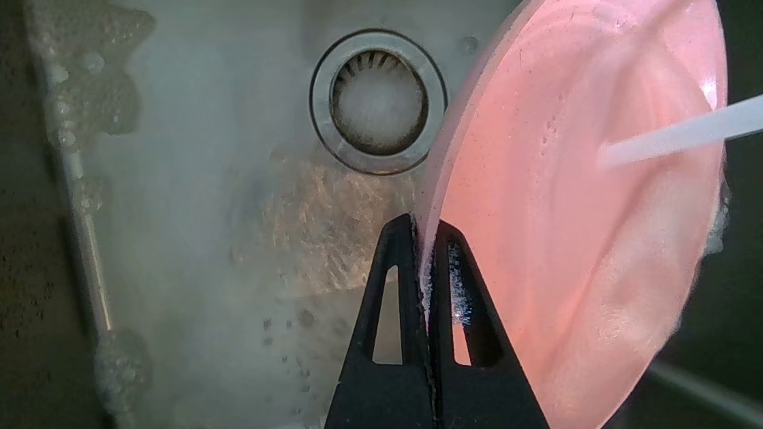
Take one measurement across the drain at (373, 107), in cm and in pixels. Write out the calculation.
Real span ≈ 11.6 cm
Endpoints: (347, 165), (405, 38)
Span in pixels = sqrt((405 - 347)^2 + (165 - 38)^2) = 140 px
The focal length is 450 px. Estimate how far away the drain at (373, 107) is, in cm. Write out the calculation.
Distance = focal length * real span / span in pixels = 450 * 11.6 / 140 = 37.3 cm
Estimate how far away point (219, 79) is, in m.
0.33
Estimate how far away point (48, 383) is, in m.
0.26
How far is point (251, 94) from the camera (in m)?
0.34
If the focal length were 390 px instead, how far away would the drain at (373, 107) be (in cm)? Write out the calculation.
Distance = focal length * real span / span in pixels = 390 * 11.6 / 140 = 32.3 cm
